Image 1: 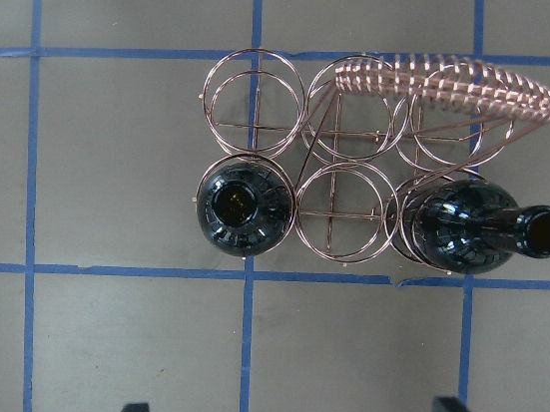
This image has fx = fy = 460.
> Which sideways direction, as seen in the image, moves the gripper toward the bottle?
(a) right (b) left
a
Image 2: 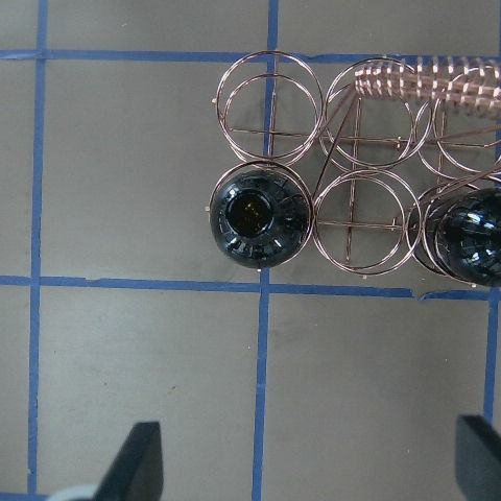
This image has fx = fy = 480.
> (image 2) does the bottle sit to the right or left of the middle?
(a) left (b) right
b
